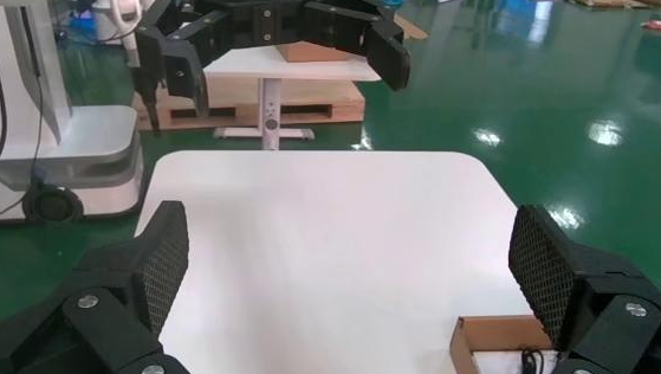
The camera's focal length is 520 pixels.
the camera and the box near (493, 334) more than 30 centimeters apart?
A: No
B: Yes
B
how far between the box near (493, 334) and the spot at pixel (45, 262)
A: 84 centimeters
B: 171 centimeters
B
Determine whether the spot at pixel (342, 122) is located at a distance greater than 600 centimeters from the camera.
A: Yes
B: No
B
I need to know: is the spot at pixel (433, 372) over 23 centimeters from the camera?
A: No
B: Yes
B
